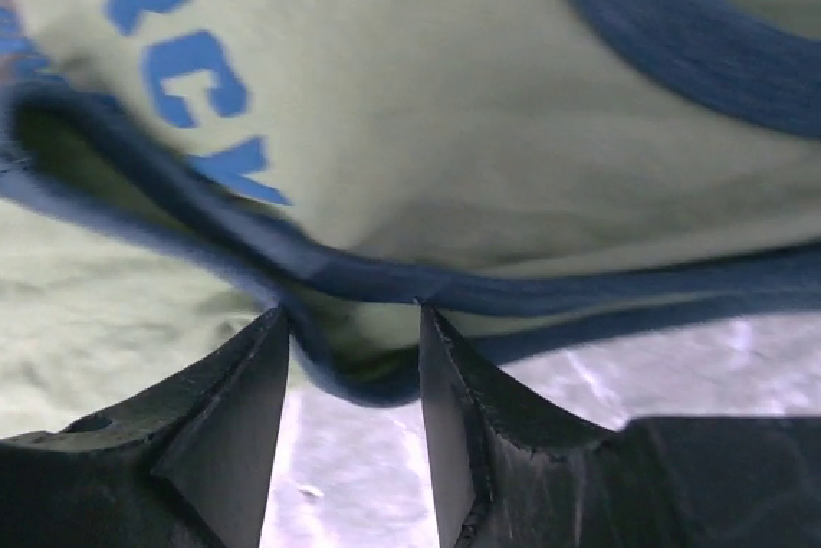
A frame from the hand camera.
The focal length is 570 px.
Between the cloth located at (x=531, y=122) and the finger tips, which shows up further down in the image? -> the finger tips
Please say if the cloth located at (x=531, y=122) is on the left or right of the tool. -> right
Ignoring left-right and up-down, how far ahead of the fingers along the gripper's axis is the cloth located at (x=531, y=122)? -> 1.8cm
